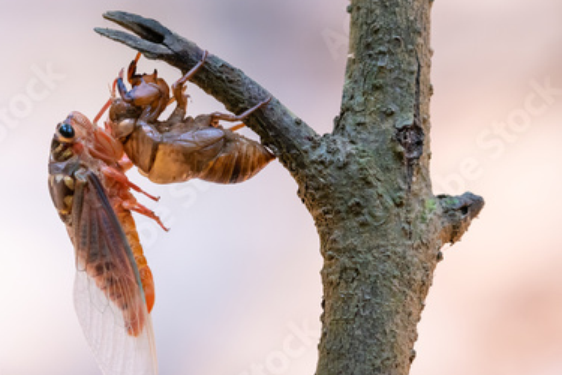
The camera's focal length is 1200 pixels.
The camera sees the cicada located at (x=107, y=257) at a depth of 0.145 m.
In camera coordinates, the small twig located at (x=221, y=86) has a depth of 0.136 m.
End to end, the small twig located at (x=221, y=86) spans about 0.028 m.
